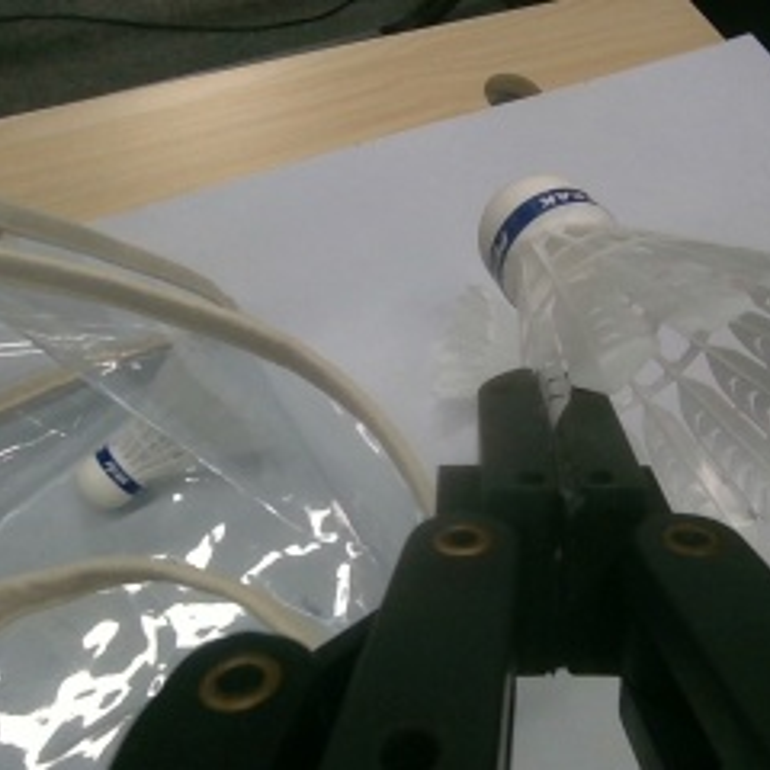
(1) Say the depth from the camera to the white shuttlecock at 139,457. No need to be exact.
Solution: 0.30 m
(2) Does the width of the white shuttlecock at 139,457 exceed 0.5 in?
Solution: yes
